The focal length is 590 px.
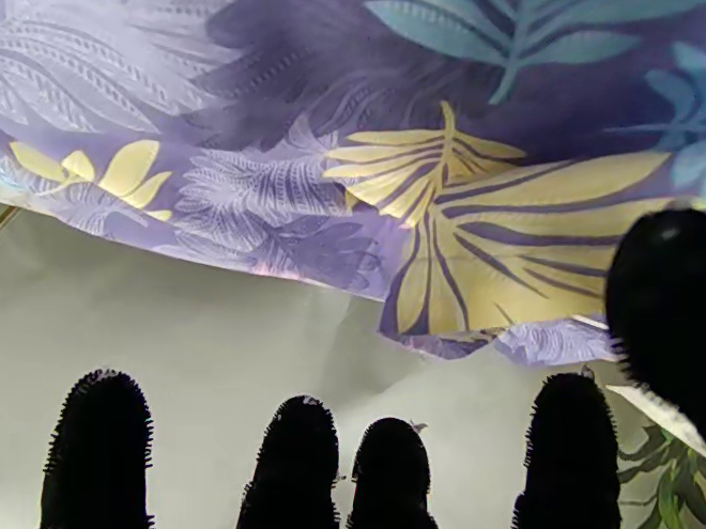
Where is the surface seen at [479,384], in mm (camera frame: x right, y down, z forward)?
(169, 159, 770)

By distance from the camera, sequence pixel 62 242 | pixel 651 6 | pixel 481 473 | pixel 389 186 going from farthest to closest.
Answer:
1. pixel 481 473
2. pixel 62 242
3. pixel 389 186
4. pixel 651 6

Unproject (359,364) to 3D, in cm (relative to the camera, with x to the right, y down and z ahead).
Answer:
(0.9, 11.8, 68.7)

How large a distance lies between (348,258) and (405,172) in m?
0.065

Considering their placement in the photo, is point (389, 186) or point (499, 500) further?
point (499, 500)

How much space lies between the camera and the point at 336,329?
26.25 inches

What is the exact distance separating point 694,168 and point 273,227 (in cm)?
14.9

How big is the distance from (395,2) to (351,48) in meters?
0.019

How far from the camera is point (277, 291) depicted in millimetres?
598

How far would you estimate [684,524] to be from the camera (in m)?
0.871

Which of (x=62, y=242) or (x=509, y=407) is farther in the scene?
(x=509, y=407)

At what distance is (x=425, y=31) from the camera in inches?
4.86

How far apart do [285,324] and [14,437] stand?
25.6 centimetres

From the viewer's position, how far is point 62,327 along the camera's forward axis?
1.519ft

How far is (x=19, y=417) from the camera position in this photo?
17.03 inches

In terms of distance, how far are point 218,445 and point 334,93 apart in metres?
0.453

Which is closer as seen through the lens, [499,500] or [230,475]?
[230,475]

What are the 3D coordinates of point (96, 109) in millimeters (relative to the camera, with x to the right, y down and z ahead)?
(-64, -39, 149)

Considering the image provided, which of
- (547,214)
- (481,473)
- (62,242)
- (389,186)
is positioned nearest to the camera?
(547,214)

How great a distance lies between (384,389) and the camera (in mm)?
703

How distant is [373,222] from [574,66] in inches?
4.39

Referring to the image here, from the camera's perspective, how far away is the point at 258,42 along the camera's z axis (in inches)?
5.02

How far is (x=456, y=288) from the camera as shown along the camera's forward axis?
15.3 cm
